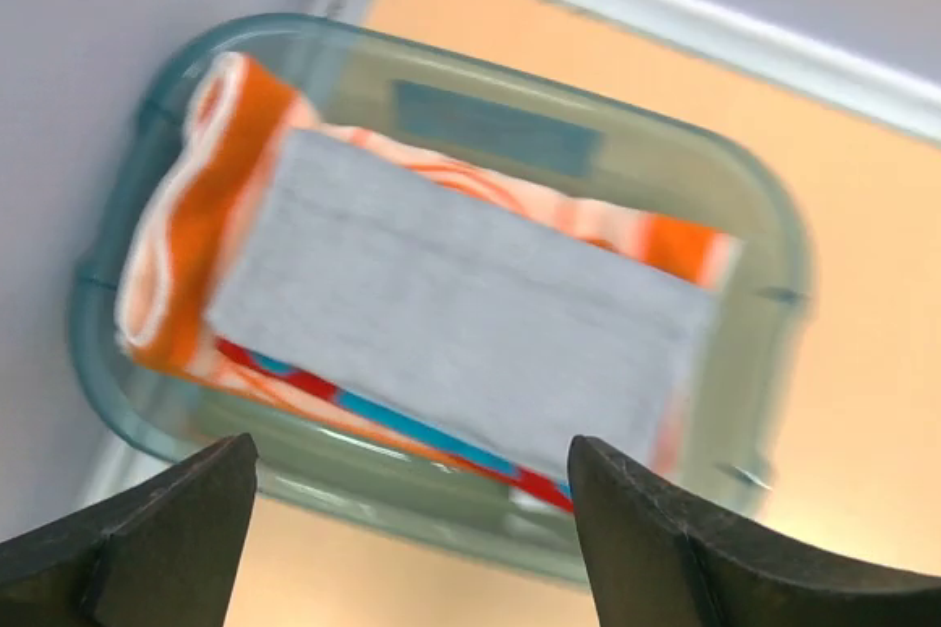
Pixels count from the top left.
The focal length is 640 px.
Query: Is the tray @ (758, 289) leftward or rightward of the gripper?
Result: right
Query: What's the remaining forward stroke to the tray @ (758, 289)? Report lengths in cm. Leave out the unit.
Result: 18.2
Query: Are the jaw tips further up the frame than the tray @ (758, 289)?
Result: no
